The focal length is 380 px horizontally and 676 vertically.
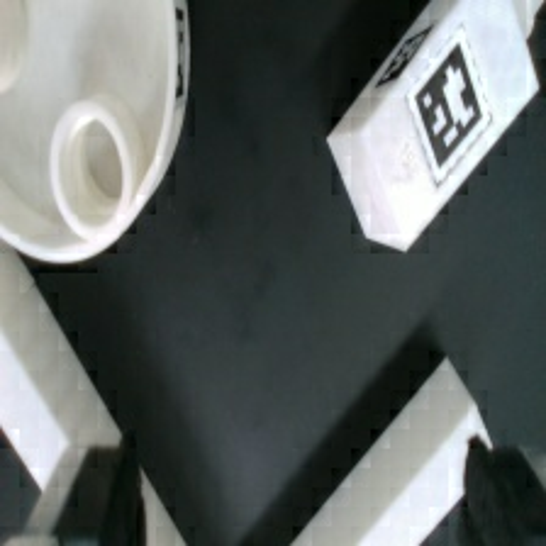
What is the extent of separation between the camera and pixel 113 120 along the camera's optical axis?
0.501ft

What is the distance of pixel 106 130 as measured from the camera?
6.91 inches

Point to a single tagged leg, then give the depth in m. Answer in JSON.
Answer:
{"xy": [422, 135], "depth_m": 0.153}

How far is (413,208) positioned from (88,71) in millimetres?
141

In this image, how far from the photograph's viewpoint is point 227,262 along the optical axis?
0.194m

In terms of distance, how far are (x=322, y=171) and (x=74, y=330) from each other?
133mm

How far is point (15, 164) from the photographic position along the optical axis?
17.2cm

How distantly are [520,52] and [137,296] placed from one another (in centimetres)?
17.9

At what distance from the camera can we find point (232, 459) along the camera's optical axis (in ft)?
0.694

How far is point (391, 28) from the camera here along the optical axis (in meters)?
0.179

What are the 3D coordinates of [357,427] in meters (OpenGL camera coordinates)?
(0.044, -0.049, -0.212)

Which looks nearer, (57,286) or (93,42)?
(93,42)

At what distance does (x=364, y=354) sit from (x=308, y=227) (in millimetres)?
50

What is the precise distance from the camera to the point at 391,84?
156 millimetres

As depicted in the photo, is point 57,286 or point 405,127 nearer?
point 405,127

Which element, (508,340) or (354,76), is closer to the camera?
(354,76)

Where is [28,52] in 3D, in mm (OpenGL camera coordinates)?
(-107, 52, -165)

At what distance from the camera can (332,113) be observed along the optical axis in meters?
0.184
